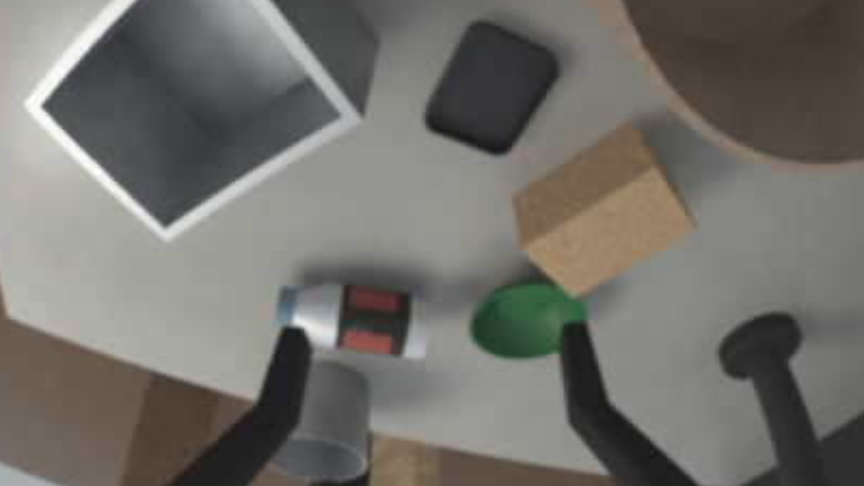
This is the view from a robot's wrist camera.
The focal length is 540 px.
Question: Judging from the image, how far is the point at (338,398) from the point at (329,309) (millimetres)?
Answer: 121 millimetres.

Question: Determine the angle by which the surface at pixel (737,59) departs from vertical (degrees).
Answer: 1 deg.

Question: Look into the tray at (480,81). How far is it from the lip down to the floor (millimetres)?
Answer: 8 millimetres.

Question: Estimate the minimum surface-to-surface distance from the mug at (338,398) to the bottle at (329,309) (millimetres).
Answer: 73 millimetres.

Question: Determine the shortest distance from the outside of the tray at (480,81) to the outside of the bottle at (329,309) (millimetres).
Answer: 128 millimetres.

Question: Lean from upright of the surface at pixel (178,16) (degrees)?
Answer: 90 deg.

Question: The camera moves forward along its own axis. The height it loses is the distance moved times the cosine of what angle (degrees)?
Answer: 43 deg.

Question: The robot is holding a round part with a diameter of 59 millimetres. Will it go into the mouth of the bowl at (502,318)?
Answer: Yep.

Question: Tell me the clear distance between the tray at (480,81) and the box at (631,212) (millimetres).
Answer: 34 millimetres.

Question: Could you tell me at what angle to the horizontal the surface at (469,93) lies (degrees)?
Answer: 0 deg.

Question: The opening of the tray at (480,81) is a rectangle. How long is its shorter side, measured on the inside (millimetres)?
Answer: 52 millimetres.

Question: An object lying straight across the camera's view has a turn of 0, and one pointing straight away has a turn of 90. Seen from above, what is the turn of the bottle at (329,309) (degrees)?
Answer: 14 deg.

